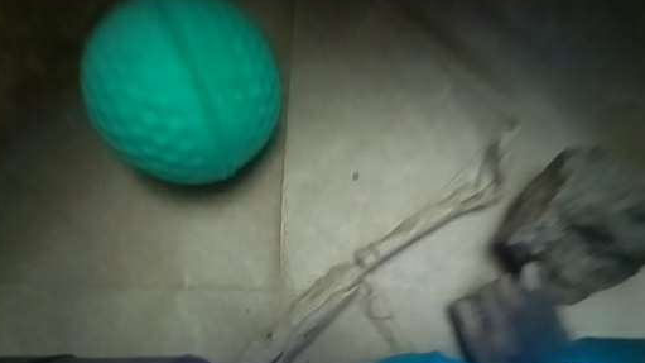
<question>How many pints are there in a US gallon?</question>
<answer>There are 8 pints in a US gallon.</answer>
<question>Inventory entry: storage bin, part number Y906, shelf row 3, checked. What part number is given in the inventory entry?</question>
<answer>Y906</answer>
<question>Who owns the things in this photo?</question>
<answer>Can't tell from the photo.</answer>
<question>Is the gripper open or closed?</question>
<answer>I can't tell, because the gripper isn't clearly visible in this photo.</answer>
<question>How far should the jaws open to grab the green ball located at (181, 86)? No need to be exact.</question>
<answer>38 mm</answer>
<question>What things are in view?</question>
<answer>A green dimpled ball, a pale twig-like object, and rough grey-brown lumps.</answer>
